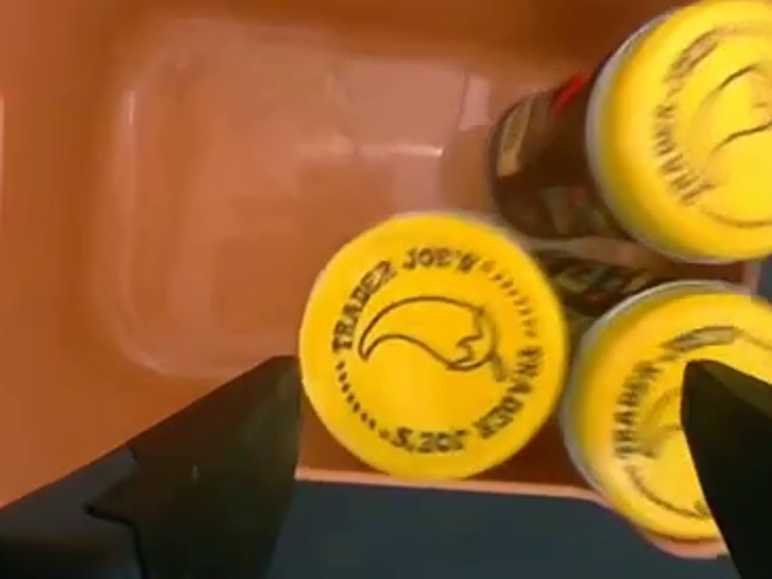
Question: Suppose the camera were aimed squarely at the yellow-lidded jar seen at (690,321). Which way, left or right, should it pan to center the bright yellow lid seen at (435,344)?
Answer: Left.

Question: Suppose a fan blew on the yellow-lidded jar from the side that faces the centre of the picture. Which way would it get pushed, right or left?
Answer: Right.

